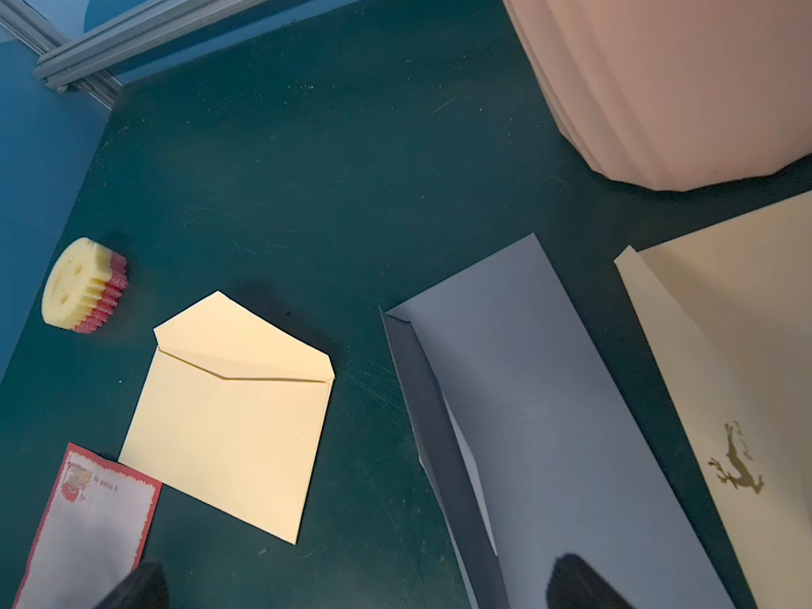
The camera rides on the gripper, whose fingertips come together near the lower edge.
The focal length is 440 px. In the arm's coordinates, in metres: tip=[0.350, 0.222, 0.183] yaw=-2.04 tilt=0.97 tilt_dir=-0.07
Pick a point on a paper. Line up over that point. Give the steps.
Paper: pixel (491, 346)
Spot straight below the gripper: (505, 561)
Offset right in the picture: about 0.007 m (measured in the arm's xy plane; from this camera angle, the point appears left of the landing spot)
Offset up in the picture: about 0.111 m
Picture right, in the arm's axes = (cos(yaw), sin(yaw)) = (cos(-2.04), sin(-2.04)) = (-0.452, -0.892)
Picture up, in the arm's axes = (-sin(yaw), cos(yaw)) = (0.892, -0.452)
Move = offset right * picture right + offset up * picture up = 0.007 * (-0.452, -0.892) + 0.111 * (0.892, -0.452) = (0.096, -0.056) m
New position = tip + move = (0.350, 0.222) + (0.096, -0.056) = (0.446, 0.166) m
Distance to move = sqrt(0.096^2 + (-0.056)^2) = 0.111 m
Lined up to begin with (within 0.02 m)? 0.111 >= 0.02, so no
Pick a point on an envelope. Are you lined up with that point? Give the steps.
Envelope: pixel (228, 419)
Spot straight below the gripper: (505, 561)
Offset right in the picture: about -0.209 m
Offset up in the picture: about 0.094 m
Picture right, in the arm's axes = (cos(yaw), sin(yaw)) = (cos(-2.04), sin(-2.04)) = (-0.452, -0.892)
Picture up, in the arm's axes = (-sin(yaw), cos(yaw)) = (0.892, -0.452)
Move = offset right * picture right + offset up * picture up = -0.209 * (-0.452, -0.892) + 0.094 * (0.892, -0.452) = (0.178, 0.144) m
New position = tip + move = (0.350, 0.222) + (0.178, 0.144) = (0.528, 0.366) m
Distance to move = sqrt(0.178^2 + 0.144^2) = 0.229 m
Lined up (within 0.02 m)? 0.229 >= 0.02, so no
